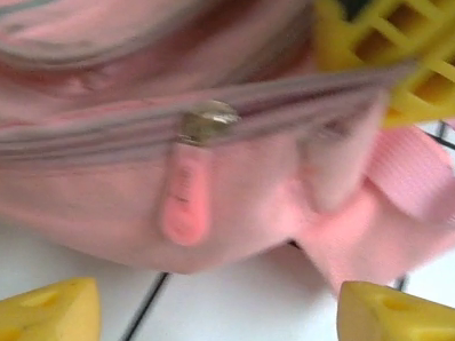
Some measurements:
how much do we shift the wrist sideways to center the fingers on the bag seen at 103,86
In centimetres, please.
4 left
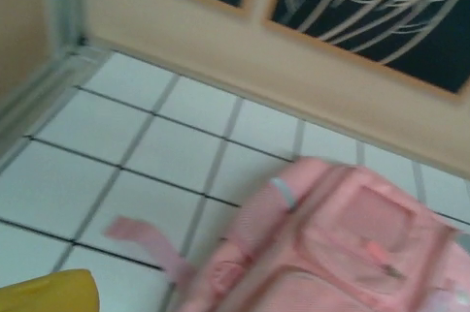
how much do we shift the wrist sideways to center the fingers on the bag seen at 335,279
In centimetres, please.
5 right
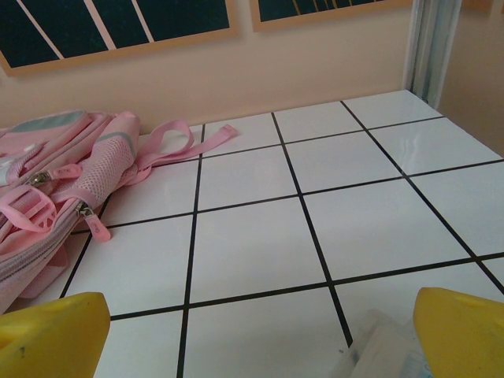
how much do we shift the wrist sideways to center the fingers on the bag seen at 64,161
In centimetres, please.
18 left
